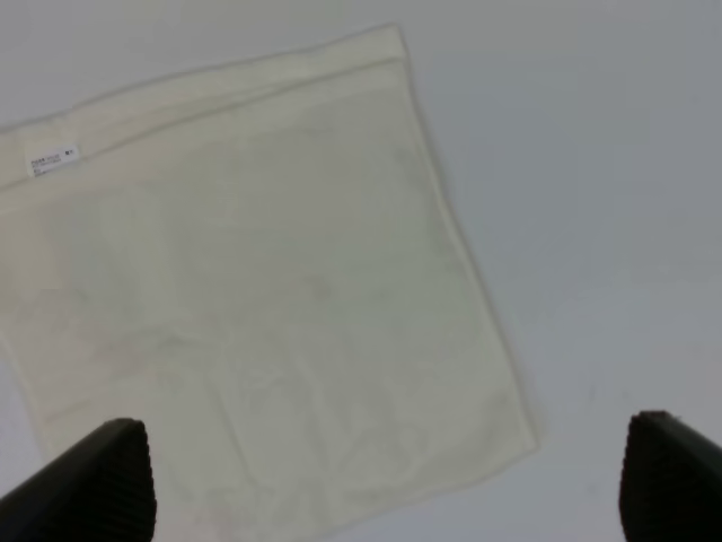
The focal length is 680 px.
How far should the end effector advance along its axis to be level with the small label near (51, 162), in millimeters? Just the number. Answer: 251
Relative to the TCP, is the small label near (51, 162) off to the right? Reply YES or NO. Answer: NO
